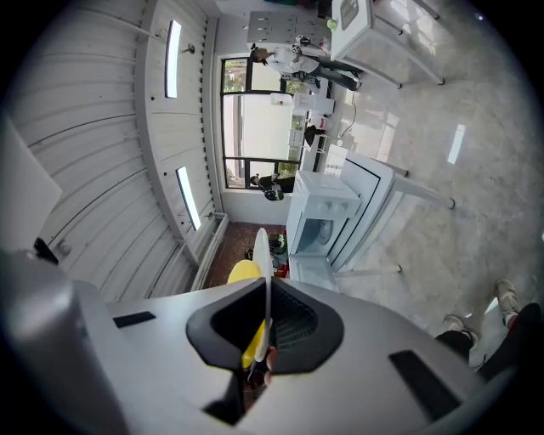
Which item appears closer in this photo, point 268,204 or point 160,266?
point 160,266

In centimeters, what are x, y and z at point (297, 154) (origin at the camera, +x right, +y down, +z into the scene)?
(70.3, -173.0, 325.8)

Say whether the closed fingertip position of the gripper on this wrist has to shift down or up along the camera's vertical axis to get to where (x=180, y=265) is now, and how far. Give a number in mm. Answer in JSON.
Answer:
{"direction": "down", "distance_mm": 946}

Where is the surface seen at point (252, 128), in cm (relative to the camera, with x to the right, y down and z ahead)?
(-48.9, -226.6, 287.5)

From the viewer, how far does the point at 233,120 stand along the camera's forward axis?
2730mm

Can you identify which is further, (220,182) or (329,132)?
(220,182)

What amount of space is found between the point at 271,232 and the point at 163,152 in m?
3.37

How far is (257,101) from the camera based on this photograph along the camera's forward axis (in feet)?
8.05

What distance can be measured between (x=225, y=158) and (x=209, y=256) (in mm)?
2641

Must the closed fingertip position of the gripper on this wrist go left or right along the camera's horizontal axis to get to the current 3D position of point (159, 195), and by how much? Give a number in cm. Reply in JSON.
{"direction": "left", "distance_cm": 166.5}

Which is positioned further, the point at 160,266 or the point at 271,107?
the point at 271,107

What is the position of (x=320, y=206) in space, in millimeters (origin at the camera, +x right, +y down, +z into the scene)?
(191, -46, 484)

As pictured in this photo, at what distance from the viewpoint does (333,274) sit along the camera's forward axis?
2.127 ft

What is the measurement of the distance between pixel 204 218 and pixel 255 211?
156.5 cm

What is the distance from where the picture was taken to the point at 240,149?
3.22 metres

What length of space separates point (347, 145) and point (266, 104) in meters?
2.19

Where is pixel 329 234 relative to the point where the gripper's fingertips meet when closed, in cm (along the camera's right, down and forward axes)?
(32.7, 3.9, 57.5)

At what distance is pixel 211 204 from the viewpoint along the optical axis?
3630mm

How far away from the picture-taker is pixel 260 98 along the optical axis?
240.4 cm

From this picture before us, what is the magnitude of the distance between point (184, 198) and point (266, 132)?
2512mm

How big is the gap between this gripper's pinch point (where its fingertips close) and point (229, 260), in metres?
3.41

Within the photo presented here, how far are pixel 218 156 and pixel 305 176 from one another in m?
3.24

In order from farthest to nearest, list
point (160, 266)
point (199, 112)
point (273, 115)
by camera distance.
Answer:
point (273, 115)
point (199, 112)
point (160, 266)

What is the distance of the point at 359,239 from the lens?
506 mm

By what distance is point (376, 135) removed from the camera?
3.744 feet

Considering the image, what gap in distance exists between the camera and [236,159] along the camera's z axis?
334.6 cm

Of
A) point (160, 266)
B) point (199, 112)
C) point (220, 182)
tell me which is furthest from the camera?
point (220, 182)
